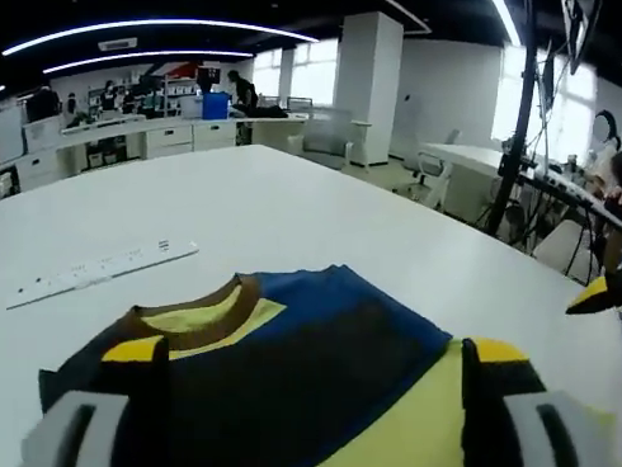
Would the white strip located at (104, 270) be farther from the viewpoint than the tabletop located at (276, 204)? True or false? false
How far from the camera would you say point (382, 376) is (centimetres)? That's 17.9 centimetres.
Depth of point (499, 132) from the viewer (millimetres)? Its depth is about 3284 millimetres.
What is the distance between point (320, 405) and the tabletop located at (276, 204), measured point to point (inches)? I get 14.2 inches.
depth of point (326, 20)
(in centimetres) The depth is 375.1 centimetres.
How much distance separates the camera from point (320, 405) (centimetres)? Roughly 15.6 centimetres from the viewpoint.
